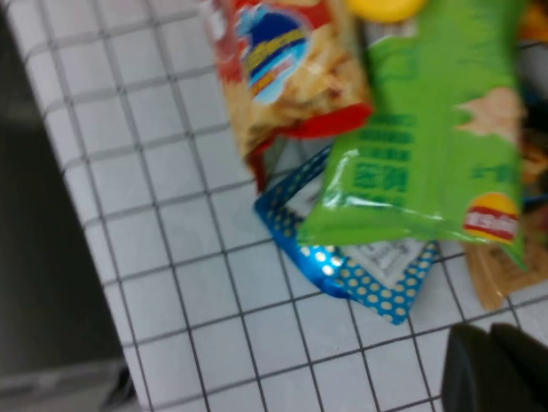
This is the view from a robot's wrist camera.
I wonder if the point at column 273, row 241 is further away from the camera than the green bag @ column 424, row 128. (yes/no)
yes
